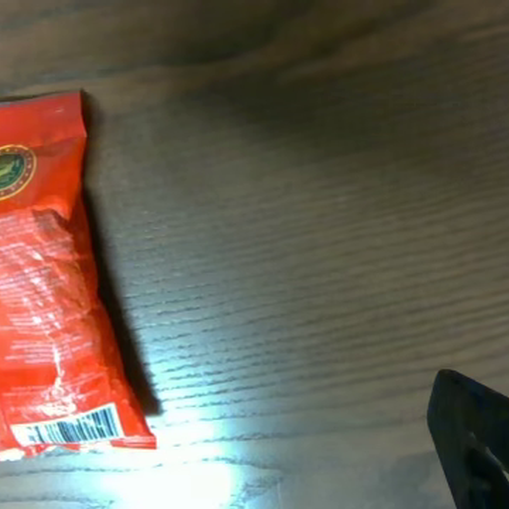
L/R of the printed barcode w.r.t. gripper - Left.
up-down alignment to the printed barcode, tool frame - 0.075 m down.
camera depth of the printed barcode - 0.192 m.
